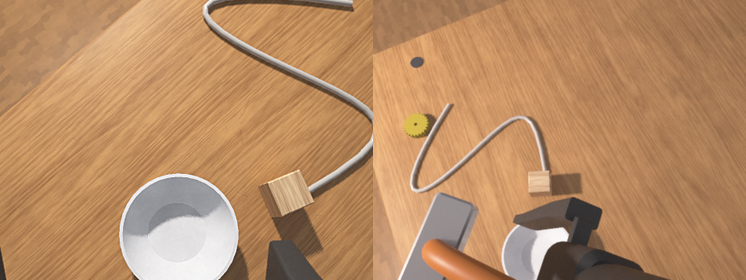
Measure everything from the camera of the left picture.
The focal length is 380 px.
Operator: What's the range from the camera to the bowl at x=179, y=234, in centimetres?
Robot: around 38.5 centimetres
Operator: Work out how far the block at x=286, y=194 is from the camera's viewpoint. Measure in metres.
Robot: around 0.373 metres
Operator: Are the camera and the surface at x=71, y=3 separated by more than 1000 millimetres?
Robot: yep
